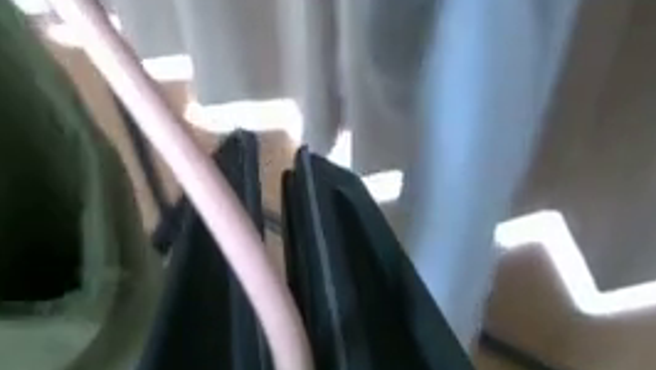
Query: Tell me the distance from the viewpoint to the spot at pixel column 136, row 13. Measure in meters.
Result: 1.180 m
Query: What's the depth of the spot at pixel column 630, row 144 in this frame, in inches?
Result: 35.7 in
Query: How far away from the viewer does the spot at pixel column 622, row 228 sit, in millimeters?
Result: 1027 mm
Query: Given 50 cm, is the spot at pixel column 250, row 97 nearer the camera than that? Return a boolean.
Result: false
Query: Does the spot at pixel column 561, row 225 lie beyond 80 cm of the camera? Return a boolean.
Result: true
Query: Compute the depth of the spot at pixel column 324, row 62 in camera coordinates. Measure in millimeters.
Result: 1080 mm
